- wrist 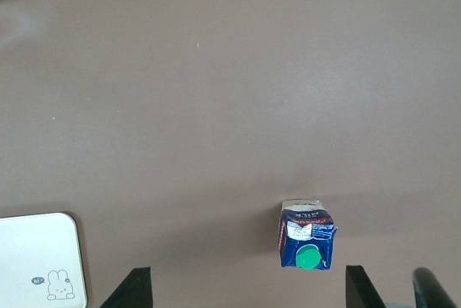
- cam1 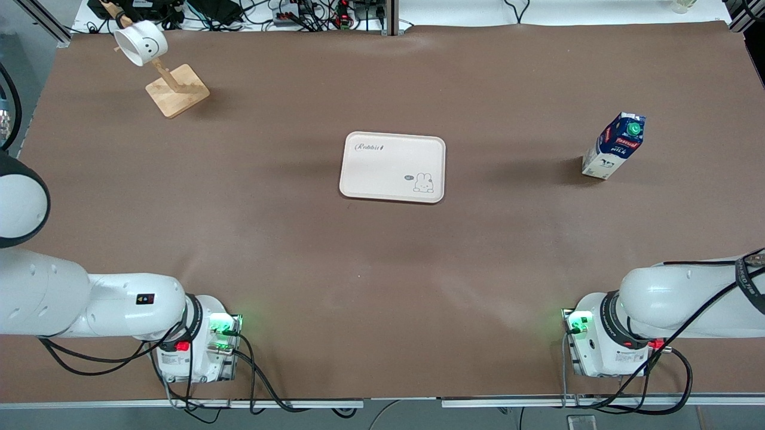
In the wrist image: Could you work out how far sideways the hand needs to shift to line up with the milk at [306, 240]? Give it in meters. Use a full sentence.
To be in line with the milk at [306, 240], the fingertips should slide 0.058 meters right.

